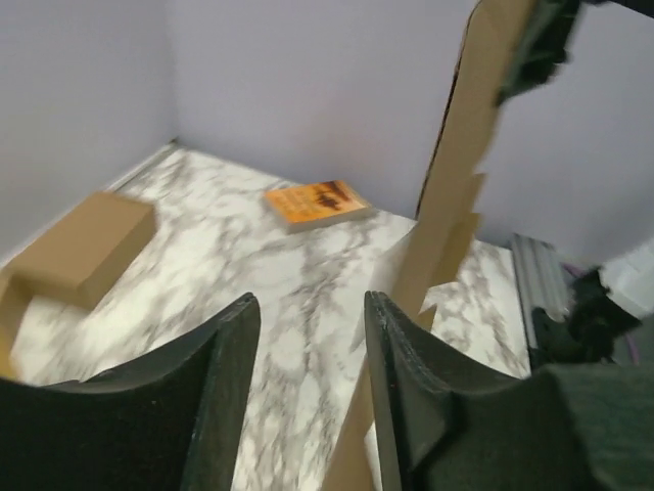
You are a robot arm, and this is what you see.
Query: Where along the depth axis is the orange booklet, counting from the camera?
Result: The distance between the lens and the orange booklet is 72.7 cm.
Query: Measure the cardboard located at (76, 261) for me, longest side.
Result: The real-world length of the cardboard located at (76, 261) comes to approximately 18.6 cm.
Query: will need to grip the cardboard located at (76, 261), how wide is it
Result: To grasp the cardboard located at (76, 261), the gripper must open about 11.3 cm.
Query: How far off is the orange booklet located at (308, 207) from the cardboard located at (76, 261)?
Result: Straight-line distance, the cardboard located at (76, 261) to the orange booklet located at (308, 207): 37.3 cm.
